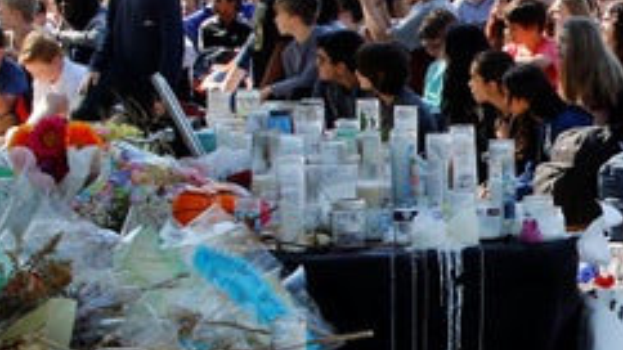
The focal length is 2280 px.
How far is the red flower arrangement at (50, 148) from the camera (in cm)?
752.3
